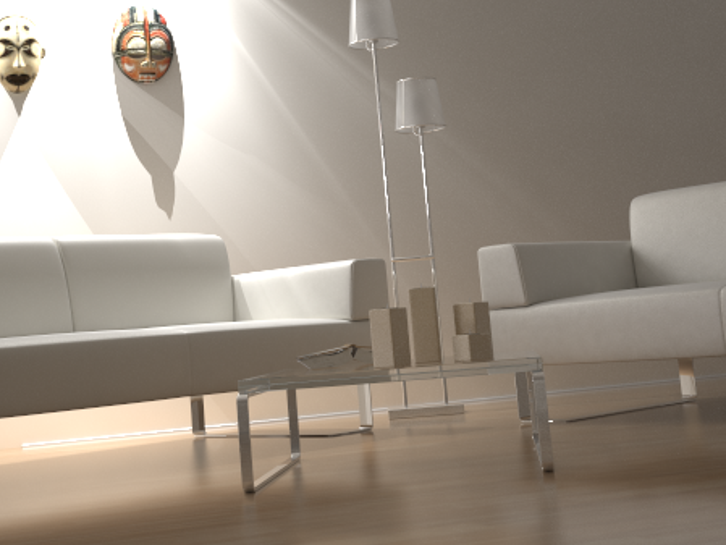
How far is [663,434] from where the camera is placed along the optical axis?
3.96 metres

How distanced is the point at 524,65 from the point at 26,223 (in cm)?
236

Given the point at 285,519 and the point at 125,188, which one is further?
the point at 125,188

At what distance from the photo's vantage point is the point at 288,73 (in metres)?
6.07

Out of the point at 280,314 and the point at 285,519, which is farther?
the point at 280,314

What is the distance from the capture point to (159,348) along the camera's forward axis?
4.22m

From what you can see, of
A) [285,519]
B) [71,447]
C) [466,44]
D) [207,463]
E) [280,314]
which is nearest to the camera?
[285,519]

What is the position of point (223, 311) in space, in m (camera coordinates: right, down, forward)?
(-0.50, 0.14, 5.18)

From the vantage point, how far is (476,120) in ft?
20.9

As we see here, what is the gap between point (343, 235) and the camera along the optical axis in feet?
20.0

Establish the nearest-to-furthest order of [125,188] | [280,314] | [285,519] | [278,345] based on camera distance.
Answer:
[285,519] → [278,345] → [280,314] → [125,188]

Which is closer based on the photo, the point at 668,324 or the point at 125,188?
the point at 668,324

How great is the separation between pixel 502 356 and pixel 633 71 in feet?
11.2

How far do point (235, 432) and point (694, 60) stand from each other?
2932 mm

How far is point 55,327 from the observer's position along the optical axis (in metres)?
4.67

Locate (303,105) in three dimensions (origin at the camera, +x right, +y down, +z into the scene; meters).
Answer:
(-0.26, -0.72, 6.09)

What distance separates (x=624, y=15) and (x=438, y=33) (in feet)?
3.18

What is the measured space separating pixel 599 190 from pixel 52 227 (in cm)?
249

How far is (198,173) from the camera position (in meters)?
5.91

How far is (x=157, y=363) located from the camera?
4.21 metres

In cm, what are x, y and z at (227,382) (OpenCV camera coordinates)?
(-41, 33, 439)

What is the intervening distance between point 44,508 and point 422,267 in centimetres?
312

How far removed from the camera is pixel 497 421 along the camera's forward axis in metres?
4.95
